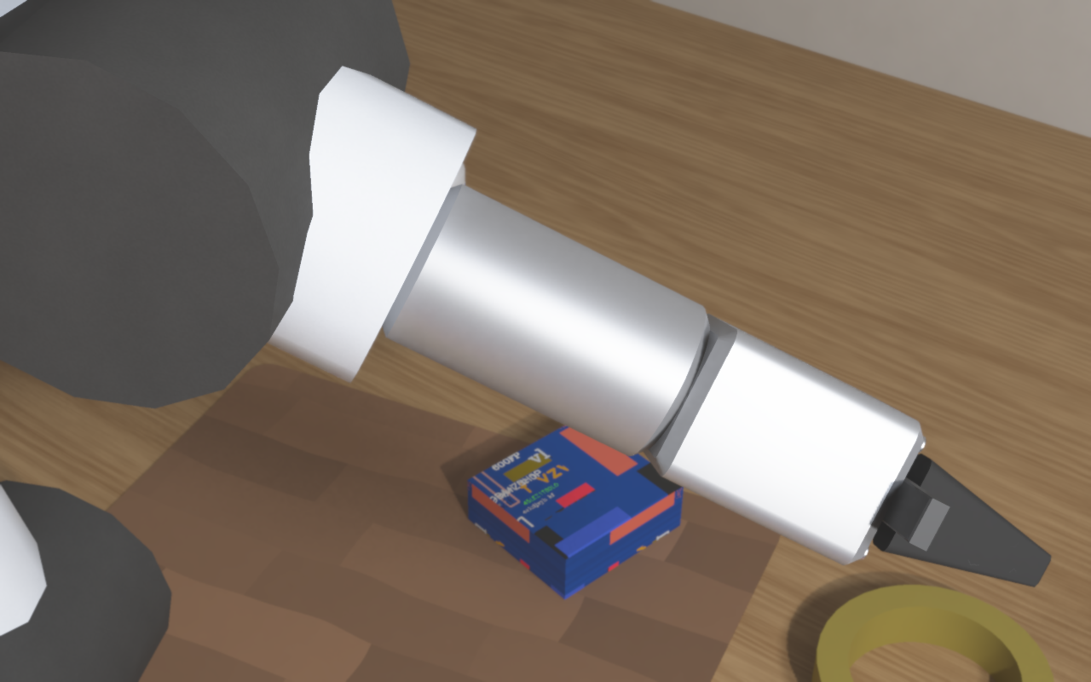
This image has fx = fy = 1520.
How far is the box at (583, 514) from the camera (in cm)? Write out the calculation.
Physical span ≈ 7.9 cm
Edges: (536, 441), (616, 565)
Apparent span = sqrt((616 - 536)^2 + (565 - 441)^2) = 148 px
Depth = focal length * physical span / apparent span = 1520 * 7.9 / 148 = 81.1 cm
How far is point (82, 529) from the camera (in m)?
0.569
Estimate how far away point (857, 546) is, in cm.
39.7
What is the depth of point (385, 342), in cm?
90.7
